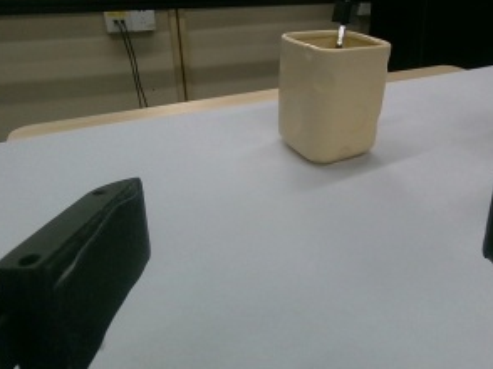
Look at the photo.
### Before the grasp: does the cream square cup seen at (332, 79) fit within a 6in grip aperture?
yes

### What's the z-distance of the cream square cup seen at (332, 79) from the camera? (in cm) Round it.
It's roughly 30cm from the lens.

